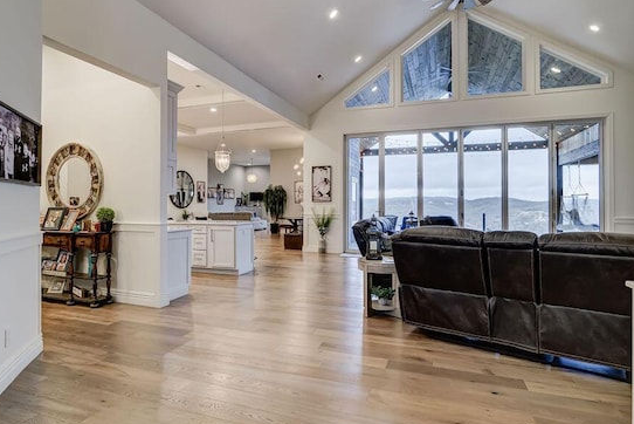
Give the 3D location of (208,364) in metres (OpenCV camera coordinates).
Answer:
(-0.78, 1.09, 2.62)

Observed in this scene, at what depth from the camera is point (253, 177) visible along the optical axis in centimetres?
1573

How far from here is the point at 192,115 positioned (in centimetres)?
825

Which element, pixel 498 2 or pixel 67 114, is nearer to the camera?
pixel 67 114

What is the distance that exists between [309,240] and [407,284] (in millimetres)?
5516

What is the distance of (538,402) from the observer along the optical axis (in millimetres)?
2223

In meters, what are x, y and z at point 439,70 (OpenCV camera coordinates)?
(2.61, -3.04, 7.87)

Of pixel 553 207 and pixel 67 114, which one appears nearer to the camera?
pixel 67 114

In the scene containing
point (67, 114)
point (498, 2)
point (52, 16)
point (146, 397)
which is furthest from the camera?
point (498, 2)

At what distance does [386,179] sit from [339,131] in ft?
5.05

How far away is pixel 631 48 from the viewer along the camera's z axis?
608cm

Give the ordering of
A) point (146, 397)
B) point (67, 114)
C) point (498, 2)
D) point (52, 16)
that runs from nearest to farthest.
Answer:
point (146, 397) → point (52, 16) → point (67, 114) → point (498, 2)

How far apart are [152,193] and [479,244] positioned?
335cm

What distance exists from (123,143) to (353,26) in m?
4.18

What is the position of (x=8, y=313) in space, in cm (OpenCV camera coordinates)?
(-196, 64, 225)

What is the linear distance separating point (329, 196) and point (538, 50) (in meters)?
5.03

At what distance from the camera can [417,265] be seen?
312 cm

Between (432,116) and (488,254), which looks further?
(432,116)

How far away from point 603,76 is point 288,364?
7776 millimetres

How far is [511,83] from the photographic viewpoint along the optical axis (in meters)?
7.37

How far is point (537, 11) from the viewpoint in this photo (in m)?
6.46

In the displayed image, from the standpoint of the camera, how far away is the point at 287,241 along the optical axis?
31.5 feet

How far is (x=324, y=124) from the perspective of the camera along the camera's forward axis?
853cm
